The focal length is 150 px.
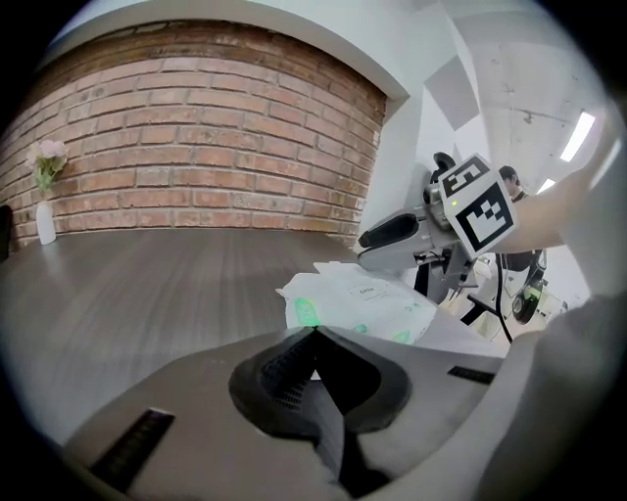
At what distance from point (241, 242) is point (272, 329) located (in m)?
0.27

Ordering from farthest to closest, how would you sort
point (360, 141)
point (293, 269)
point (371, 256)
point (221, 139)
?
point (360, 141), point (221, 139), point (293, 269), point (371, 256)

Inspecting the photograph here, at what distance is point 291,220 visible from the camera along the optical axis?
20.63 inches

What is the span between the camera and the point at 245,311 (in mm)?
159

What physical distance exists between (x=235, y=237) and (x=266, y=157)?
0.861ft

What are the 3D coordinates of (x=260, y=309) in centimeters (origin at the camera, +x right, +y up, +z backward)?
(-6.6, -7.3, -16.8)

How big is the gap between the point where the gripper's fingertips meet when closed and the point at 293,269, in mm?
173

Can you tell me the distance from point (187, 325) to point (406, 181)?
68.7 centimetres

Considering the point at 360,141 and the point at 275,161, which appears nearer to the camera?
the point at 275,161

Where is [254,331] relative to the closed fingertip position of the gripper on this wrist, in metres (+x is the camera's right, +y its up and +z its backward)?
(-0.071, -0.032, -0.028)

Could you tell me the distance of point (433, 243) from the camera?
0.449ft

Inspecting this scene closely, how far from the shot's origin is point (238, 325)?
13.9cm

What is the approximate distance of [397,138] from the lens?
1.570 feet

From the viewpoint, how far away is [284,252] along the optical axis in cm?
33.9

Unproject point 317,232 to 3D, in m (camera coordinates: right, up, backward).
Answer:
(0.015, 0.071, -0.588)

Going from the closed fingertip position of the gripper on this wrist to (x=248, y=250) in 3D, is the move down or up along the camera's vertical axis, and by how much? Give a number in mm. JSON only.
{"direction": "up", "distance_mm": 51}

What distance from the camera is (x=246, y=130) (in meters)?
0.34

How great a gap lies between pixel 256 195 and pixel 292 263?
27.9 centimetres

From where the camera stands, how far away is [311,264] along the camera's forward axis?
1.014ft

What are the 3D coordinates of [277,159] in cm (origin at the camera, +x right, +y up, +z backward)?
(-11.5, 28.8, -41.6)

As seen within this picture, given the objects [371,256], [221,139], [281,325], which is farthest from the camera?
[221,139]

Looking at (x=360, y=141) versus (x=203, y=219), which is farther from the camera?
(x=360, y=141)

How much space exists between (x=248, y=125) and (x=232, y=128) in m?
0.05

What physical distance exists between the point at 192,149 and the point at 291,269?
43.1cm

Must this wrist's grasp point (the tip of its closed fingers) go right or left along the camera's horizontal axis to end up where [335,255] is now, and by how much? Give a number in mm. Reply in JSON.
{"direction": "right", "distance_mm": 48}

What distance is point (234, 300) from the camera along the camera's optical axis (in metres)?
0.17
